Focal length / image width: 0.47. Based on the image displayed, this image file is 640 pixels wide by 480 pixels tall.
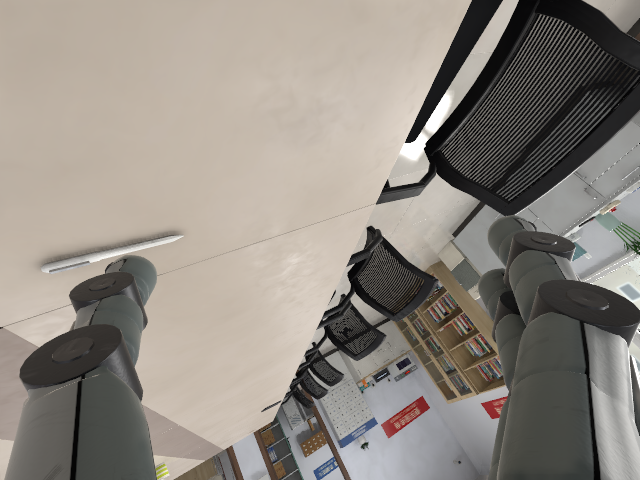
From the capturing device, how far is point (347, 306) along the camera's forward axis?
1793mm

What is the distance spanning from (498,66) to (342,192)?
0.652 metres

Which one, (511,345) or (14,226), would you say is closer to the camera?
(511,345)

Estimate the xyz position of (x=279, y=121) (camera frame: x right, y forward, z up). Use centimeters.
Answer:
(-4.4, 34.5, 13.0)

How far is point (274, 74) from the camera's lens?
0.981 feet

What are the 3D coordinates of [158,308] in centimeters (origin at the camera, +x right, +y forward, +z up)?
(-26.8, 52.2, -11.4)

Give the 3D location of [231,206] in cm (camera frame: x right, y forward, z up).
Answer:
(-11.7, 41.4, 4.4)

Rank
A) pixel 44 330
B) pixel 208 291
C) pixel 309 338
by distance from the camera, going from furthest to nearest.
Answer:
pixel 309 338, pixel 208 291, pixel 44 330

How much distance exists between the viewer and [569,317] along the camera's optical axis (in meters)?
0.063

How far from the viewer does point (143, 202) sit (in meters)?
0.340

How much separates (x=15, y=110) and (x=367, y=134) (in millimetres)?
358

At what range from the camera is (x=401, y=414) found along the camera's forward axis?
6.233 meters

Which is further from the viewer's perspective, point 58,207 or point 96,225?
point 96,225

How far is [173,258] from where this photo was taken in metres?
0.439

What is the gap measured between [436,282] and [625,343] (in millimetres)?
1206

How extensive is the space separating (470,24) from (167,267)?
0.846 m

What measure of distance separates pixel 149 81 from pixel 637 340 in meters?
4.504

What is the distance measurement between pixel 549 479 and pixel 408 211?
9.224 feet

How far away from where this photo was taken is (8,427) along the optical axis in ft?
1.927

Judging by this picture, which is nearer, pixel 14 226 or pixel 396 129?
pixel 14 226

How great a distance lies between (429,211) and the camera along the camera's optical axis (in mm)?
2993

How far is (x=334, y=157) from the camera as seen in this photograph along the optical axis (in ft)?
1.446

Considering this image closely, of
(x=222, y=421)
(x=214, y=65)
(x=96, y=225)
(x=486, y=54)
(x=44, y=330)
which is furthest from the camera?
(x=222, y=421)
